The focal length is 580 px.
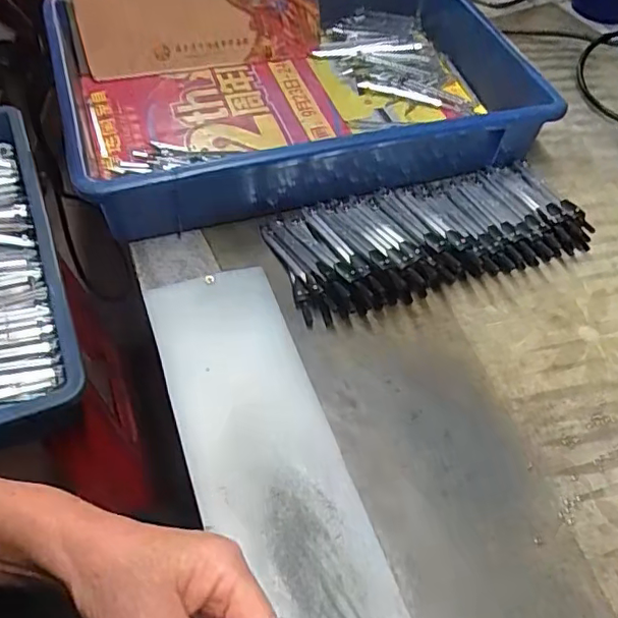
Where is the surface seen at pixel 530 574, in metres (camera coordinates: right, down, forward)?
(0.135, 0.161, 0.353)

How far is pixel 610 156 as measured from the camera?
0.571 metres

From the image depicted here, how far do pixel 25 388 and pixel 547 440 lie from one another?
0.449 m

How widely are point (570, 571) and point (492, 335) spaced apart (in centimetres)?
17.2

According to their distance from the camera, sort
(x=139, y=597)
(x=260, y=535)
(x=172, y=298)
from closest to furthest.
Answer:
(x=139, y=597), (x=260, y=535), (x=172, y=298)

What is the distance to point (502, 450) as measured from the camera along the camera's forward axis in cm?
39.6

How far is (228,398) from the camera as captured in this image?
0.393 meters

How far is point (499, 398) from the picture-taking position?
42.1 cm

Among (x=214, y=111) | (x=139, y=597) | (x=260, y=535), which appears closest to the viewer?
(x=139, y=597)

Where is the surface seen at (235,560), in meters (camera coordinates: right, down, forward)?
(-0.034, 0.120, 0.285)

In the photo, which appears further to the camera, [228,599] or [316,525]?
[316,525]

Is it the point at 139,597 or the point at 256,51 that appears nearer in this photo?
the point at 139,597

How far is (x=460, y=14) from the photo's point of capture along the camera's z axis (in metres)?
0.646

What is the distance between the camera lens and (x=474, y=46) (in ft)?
2.204

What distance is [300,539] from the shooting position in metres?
0.349

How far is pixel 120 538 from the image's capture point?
279 millimetres

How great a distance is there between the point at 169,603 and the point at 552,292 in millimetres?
371

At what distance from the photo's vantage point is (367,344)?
439 millimetres

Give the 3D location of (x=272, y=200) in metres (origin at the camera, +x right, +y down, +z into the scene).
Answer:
(-0.032, -0.097, 0.516)

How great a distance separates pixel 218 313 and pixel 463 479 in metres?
0.208

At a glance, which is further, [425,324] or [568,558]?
[425,324]

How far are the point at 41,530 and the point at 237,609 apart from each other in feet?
0.321

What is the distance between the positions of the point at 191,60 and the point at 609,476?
0.529 meters
